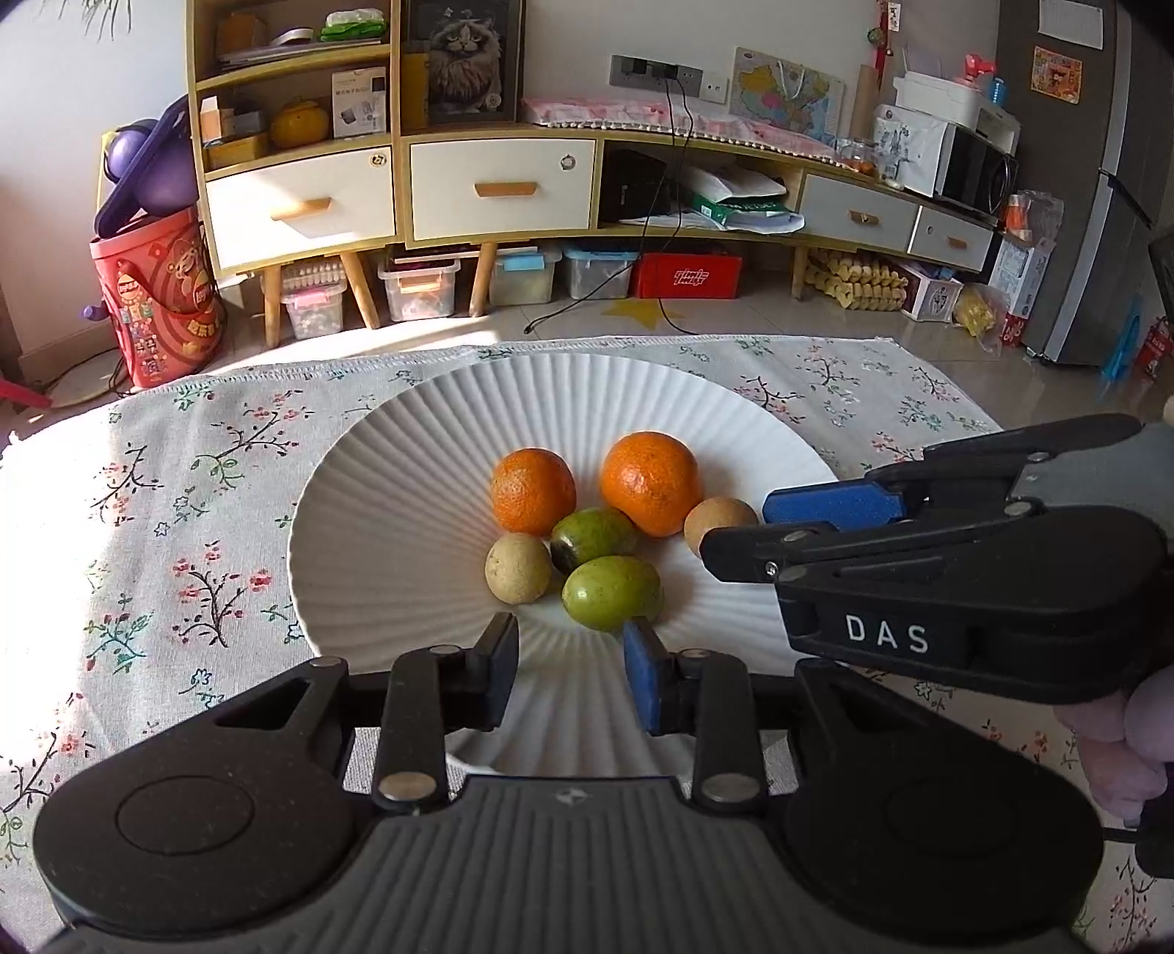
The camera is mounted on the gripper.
**With col = int(2 * x / width), which index would the yellow cabinet located at 397,184 get, column 0 or column 1?**
column 0

**If you covered the right half of this photo with your hand, would most of the red bin located at 158,301 still be visible?**
yes

